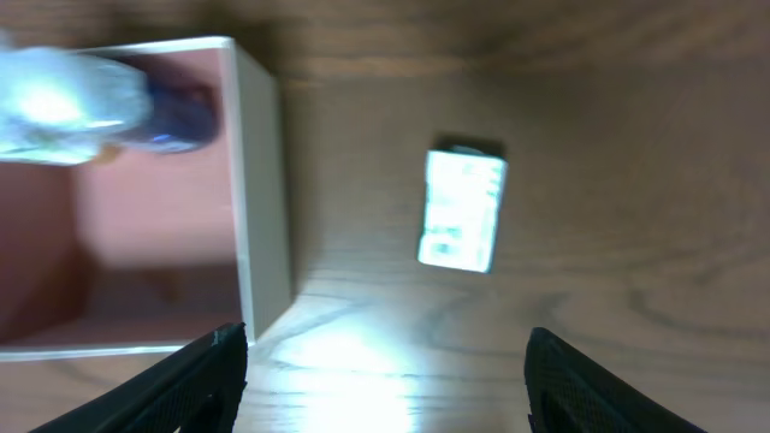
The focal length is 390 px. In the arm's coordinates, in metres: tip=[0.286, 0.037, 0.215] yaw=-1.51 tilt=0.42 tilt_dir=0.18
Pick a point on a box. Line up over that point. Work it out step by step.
Box: at (146, 244)
Where the gripper would land: (397, 253)
Offset right in the image ≈ -0.216 m
Offset up in the image ≈ 0.006 m
Image right, in the arm's axes = (cos(yaw), sin(yaw)) = (cos(-1.51), sin(-1.51)) = (0.061, -0.998)
Image up, in the arm's axes = (-sin(yaw), cos(yaw)) = (0.998, 0.061)
Move = offset right × image right + offset up × image up = -0.216 × (0.061, -0.998) + 0.006 × (0.998, 0.061) = (-0.007, 0.216) m
New position = tip + move = (0.286, 0.037) + (-0.007, 0.216) = (0.279, 0.253) m
Length of the move = √((-0.007)² + 0.216²) = 0.216 m
Lined up before moving (within 0.02 m)? 0.216 ≥ 0.02, so no
